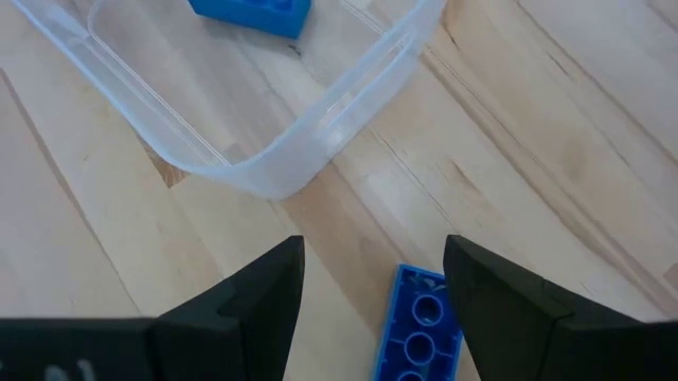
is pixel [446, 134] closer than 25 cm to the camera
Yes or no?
Yes.
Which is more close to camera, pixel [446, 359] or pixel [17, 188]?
pixel [446, 359]
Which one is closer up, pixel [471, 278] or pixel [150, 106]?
pixel [471, 278]
